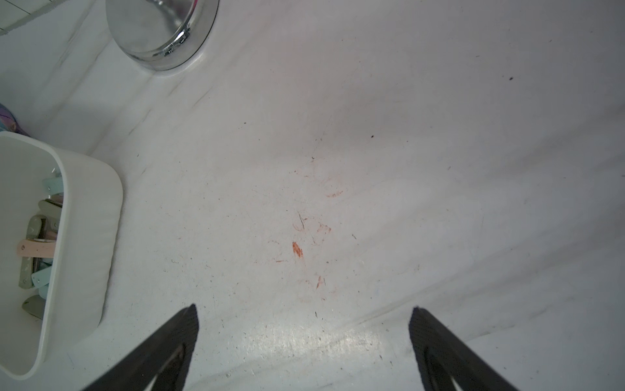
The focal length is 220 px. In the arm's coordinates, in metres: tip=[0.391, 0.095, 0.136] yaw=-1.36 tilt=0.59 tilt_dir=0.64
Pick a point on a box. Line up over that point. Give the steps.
Box: at (84, 220)
Where the gripper would land: (337, 261)
Offset right in the image ~ -0.267 m
Offset up in the image ~ 0.033 m
Image right, in the arm's axes = (cos(yaw), sin(yaw)) = (cos(-1.36), sin(-1.36)) = (0.209, -0.978)
Image up, in the arm's axes = (-sin(yaw), cos(yaw)) = (0.978, 0.209)
Move = offset right * image right + offset up * image up = -0.267 * (0.209, -0.978) + 0.033 * (0.978, 0.209) = (-0.024, 0.268) m
Target = tip + move = (0.391, 0.095) + (-0.024, 0.268) = (0.367, 0.363) m
Distance to move = sqrt((-0.024)**2 + 0.268**2) = 0.269 m
Lined up already (within 0.02 m)? 0.269 >= 0.02, so no
